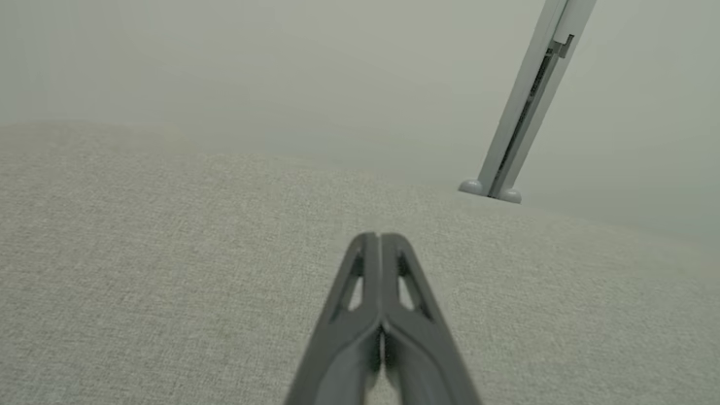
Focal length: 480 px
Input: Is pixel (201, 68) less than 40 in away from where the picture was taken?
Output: yes
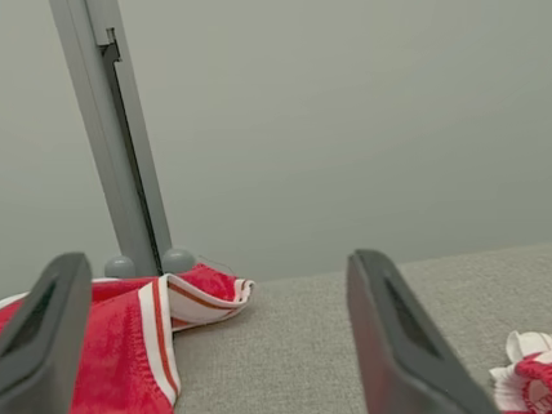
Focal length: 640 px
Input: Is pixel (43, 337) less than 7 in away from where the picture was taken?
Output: yes
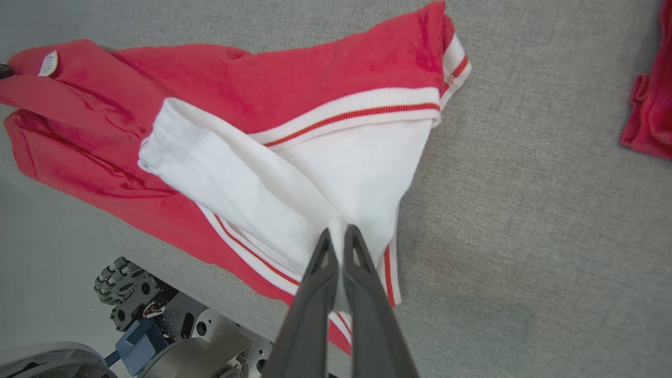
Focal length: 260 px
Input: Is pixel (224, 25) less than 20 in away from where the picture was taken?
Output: yes
